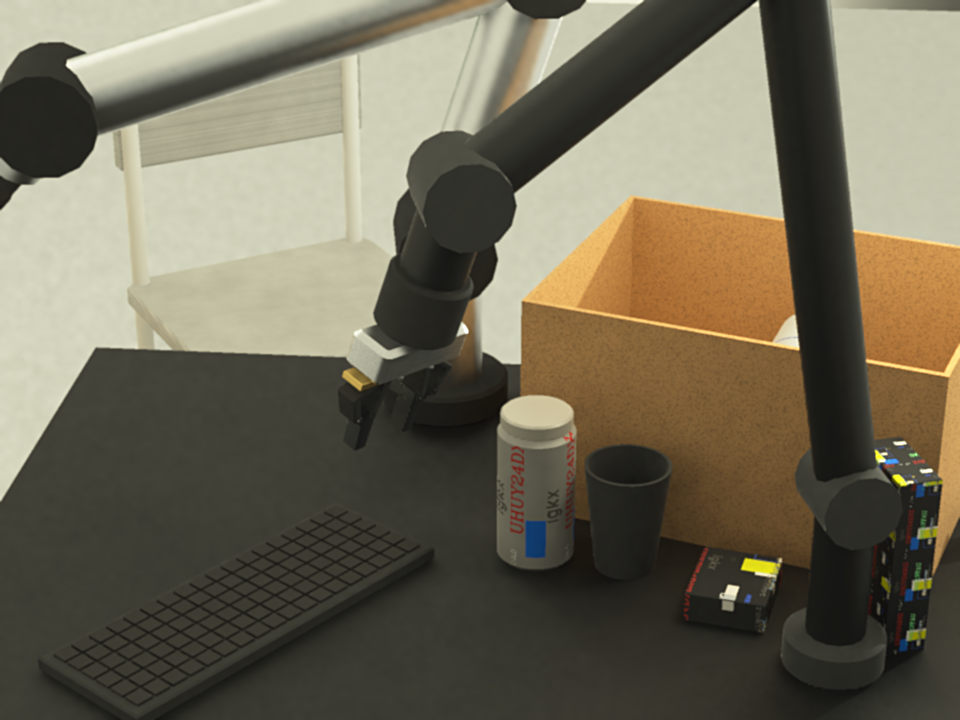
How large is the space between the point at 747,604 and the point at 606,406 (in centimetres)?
24.1

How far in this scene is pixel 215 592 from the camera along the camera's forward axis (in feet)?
5.906

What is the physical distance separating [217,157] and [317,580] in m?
3.424

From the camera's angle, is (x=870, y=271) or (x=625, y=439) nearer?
(x=625, y=439)

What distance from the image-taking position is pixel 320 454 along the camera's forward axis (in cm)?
207.0

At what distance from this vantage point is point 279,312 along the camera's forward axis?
314.3 cm

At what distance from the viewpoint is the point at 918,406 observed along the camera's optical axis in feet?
5.767

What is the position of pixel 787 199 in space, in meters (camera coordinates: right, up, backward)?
(0.233, 0.122, -1.522)

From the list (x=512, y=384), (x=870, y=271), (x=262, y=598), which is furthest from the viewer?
(x=512, y=384)

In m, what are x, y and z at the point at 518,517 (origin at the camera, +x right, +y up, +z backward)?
(0.035, -0.144, -1.838)

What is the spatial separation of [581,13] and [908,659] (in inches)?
188.09

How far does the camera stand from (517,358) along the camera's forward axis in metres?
4.058

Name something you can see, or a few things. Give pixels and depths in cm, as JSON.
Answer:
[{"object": "box", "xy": [733, 589], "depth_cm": 178.4}, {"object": "cup", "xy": [626, 507], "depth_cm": 180.8}]

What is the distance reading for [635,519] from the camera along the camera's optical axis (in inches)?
71.48

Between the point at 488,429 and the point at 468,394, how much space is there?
0.140 ft

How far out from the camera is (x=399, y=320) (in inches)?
57.47

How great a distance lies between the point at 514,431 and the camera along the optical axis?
1806 millimetres

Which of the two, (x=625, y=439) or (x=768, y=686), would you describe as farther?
(x=625, y=439)
